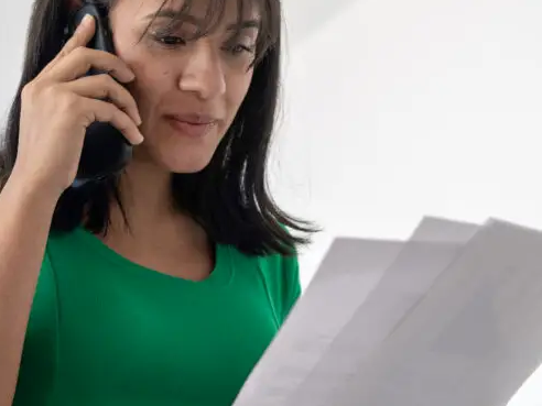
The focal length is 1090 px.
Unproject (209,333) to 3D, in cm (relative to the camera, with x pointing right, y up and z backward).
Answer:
(-5, -12, -99)

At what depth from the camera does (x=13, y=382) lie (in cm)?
81

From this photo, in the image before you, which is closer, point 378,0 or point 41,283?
point 41,283

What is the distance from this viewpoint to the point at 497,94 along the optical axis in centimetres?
212

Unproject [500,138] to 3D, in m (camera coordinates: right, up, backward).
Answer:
(0.45, 0.13, -2.08)

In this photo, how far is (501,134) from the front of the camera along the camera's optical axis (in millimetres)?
2083

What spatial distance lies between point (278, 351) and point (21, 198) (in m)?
0.27

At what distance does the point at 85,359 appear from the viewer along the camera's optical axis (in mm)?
913

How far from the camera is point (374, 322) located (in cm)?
68

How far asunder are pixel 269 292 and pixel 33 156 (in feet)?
1.15

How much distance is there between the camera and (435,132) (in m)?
2.32

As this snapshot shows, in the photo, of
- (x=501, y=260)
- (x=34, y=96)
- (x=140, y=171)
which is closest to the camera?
(x=501, y=260)

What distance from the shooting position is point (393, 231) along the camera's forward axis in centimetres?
240

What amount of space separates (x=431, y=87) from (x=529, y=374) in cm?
166

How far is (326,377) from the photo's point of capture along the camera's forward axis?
697 millimetres

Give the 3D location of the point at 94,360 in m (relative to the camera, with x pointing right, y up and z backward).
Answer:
(-0.14, -0.13, -0.91)

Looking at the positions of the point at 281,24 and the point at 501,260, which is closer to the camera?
the point at 501,260

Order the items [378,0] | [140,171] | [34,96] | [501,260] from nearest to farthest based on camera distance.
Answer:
[501,260] → [34,96] → [140,171] → [378,0]

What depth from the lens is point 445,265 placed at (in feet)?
2.16

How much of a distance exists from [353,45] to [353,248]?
2.25 meters

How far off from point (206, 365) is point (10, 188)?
0.78 ft

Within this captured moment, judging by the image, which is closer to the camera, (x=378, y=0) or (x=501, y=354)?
(x=501, y=354)

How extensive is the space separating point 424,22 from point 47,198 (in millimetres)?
1782
